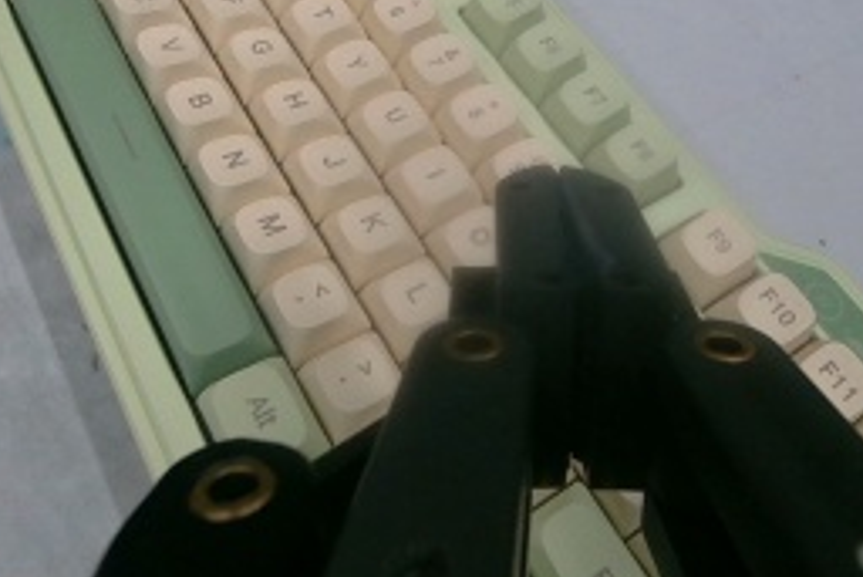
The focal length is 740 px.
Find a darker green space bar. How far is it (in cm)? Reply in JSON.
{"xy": [180, 261], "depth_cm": 14.8}
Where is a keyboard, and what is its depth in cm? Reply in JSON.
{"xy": [281, 55], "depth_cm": 18.0}
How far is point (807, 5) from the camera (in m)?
0.294
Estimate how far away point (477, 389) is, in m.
0.067
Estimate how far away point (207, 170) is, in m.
0.158
